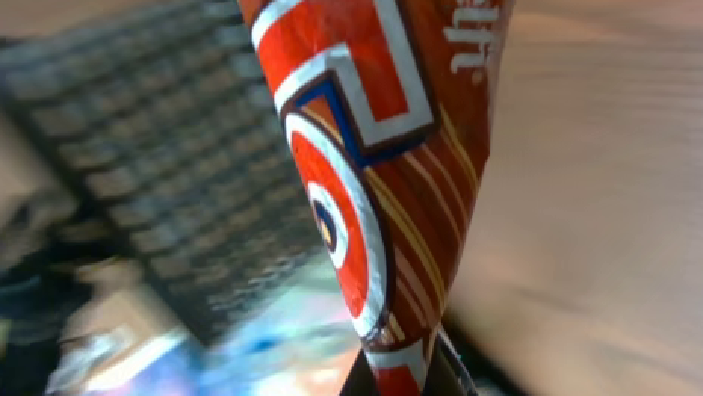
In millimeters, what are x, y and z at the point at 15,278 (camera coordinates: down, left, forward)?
(58, 238, 366)

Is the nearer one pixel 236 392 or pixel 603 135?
pixel 603 135

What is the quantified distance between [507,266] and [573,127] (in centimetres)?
16.7

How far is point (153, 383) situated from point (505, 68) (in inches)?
45.30

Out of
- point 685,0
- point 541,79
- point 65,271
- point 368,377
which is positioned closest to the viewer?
point 368,377

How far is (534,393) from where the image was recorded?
18.42 inches

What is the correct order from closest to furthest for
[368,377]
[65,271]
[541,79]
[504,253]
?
1. [368,377]
2. [541,79]
3. [504,253]
4. [65,271]

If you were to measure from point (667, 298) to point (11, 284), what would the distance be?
41.7cm

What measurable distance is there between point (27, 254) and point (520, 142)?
35.1cm

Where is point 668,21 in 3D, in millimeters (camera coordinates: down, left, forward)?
(-56, -102, 149)

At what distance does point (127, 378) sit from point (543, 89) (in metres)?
1.171

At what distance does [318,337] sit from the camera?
3.985 ft

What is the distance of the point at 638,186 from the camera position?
0.650 feet

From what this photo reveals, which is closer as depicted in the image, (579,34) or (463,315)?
(579,34)

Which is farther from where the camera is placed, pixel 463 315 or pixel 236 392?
pixel 236 392

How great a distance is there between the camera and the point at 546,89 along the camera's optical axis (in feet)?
0.712

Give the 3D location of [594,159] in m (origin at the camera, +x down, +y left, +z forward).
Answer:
(-0.017, -0.110, 0.214)

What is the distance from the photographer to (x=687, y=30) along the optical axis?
0.145 metres

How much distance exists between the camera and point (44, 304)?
377mm

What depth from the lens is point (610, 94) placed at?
18.6 cm

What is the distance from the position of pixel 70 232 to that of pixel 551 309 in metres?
0.361

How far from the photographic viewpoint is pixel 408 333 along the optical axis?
71mm

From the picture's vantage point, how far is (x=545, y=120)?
0.230m
